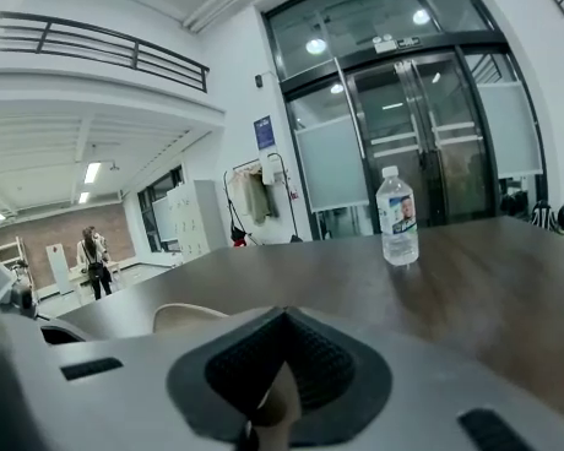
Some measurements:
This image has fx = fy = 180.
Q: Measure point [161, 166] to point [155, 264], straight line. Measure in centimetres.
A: About 323.7cm, straight-line.
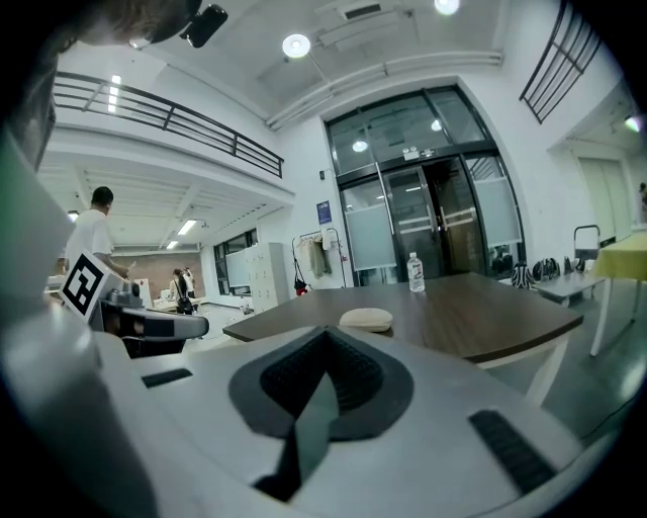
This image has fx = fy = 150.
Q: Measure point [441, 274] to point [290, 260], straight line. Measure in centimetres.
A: About 315.8cm, straight-line.
